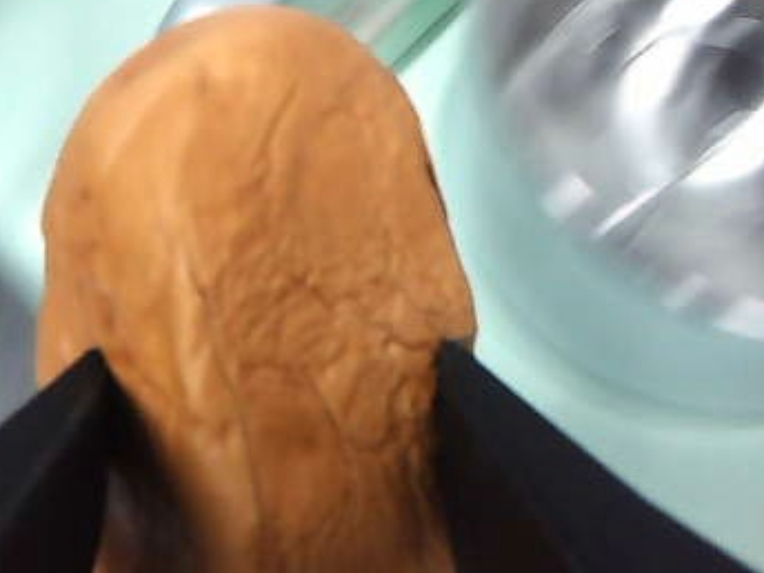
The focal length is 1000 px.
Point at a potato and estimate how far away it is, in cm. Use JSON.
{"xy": [252, 325], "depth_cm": 10.5}
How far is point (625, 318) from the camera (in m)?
0.239
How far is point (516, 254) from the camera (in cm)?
26.4
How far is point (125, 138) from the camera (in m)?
0.114
